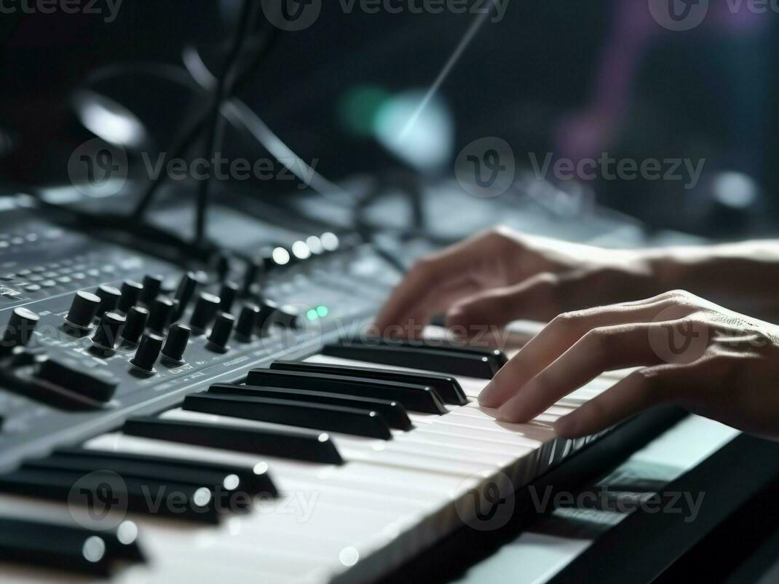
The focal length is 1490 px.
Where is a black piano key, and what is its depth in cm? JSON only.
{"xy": [161, 470], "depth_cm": 51.1}
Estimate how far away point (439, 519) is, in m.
0.52
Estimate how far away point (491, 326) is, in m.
0.74
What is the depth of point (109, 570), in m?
0.46
